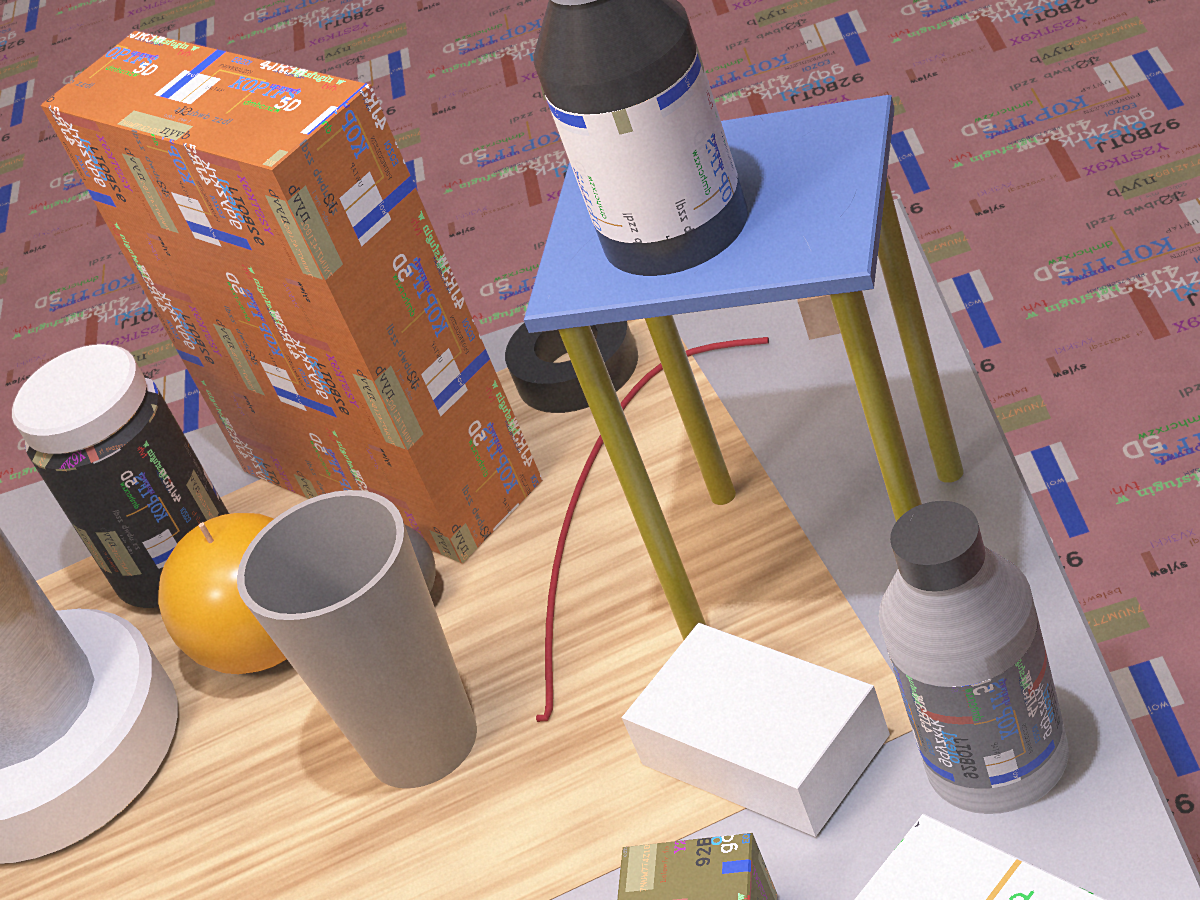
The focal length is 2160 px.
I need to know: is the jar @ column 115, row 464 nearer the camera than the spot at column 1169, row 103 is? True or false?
true
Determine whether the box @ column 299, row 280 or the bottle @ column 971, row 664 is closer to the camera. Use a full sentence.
In the comparison between the box @ column 299, row 280 and the bottle @ column 971, row 664, the closer to the camera is the bottle.
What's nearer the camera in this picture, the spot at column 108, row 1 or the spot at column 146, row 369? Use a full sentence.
Between the spot at column 108, row 1 and the spot at column 146, row 369, the lens is nearest to the spot at column 146, row 369.
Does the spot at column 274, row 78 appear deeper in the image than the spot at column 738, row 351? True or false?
false
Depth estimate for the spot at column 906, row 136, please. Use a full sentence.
In this image, the depth of the spot at column 906, row 136 is roughly 2.31 metres.
